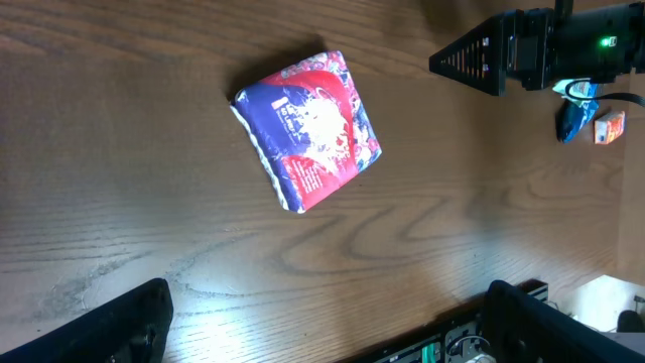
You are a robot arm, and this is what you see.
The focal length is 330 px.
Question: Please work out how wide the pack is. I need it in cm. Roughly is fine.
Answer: 12

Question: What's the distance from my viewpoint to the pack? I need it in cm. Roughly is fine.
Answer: 33

